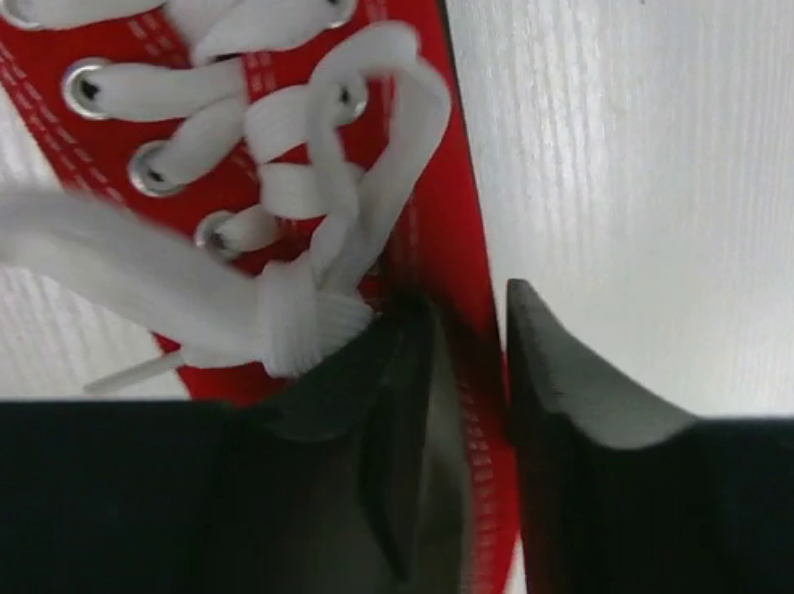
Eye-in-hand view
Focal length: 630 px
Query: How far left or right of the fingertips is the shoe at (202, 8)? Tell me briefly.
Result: The TCP must translate sideways to align with the shoe at (202, 8), by 46mm left.
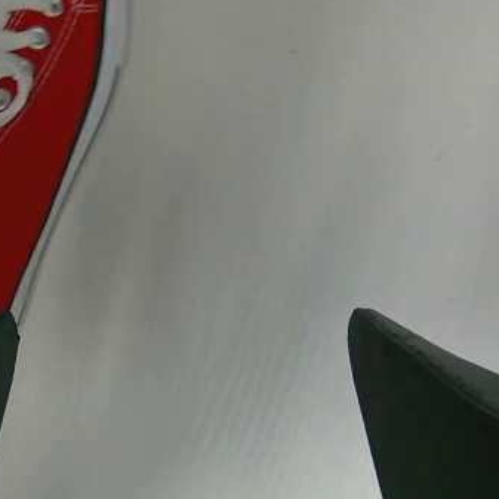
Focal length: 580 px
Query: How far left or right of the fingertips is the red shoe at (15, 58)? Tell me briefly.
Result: The TCP must translate sideways to align with the red shoe at (15, 58), by 68mm left.
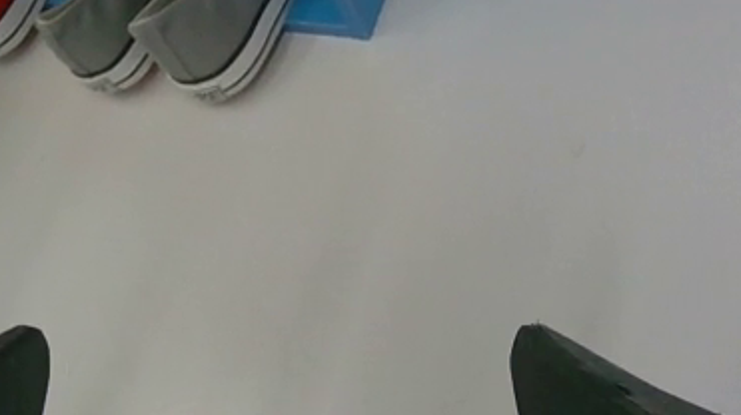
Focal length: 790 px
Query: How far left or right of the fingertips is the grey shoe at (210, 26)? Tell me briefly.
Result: The TCP must translate sideways to align with the grey shoe at (210, 26), by 47mm left.
